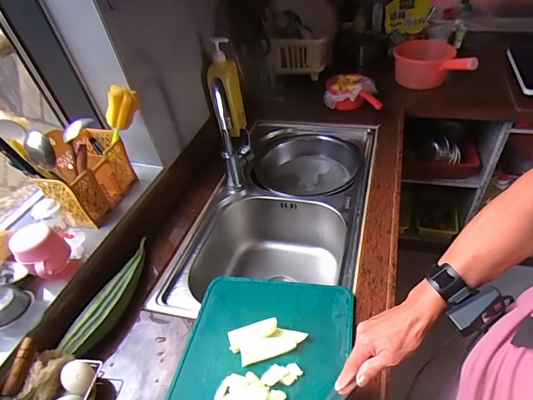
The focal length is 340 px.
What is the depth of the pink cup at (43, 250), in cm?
62.0
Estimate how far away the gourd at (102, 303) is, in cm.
68.4
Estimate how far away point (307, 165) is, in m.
1.026
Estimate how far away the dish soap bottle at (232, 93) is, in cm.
104.6
